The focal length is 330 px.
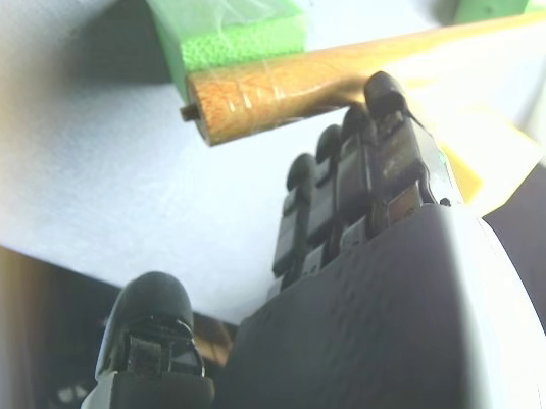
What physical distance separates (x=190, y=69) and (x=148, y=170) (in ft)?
0.42

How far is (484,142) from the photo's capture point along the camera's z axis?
32.4cm

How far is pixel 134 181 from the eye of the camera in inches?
9.86

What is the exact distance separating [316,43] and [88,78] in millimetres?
144

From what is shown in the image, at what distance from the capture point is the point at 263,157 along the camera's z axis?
28.7 centimetres

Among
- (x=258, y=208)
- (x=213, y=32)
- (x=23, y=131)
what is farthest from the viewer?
(x=258, y=208)

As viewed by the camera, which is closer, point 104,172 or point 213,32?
point 213,32

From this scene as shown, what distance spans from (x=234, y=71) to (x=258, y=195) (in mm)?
187

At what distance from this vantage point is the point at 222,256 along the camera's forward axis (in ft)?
1.16

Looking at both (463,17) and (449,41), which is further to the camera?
(463,17)

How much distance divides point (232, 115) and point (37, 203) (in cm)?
16.7

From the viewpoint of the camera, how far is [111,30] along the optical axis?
185 millimetres

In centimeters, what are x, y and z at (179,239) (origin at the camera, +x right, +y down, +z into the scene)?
(-8.2, 3.1, 30.9)

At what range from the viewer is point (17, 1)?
0.16 metres

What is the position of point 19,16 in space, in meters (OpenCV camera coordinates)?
(-0.115, -0.086, 0.167)

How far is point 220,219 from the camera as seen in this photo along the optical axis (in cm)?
31.5

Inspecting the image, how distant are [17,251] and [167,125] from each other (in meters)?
0.14

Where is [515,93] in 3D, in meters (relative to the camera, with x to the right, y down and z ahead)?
(0.309, -0.143, 0.396)

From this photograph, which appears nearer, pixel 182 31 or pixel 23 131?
pixel 182 31

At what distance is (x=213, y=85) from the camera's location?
13.1 cm

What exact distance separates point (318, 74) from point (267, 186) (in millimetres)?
175

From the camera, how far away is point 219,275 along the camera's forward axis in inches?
14.75

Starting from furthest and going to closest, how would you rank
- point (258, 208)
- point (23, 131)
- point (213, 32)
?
point (258, 208), point (23, 131), point (213, 32)
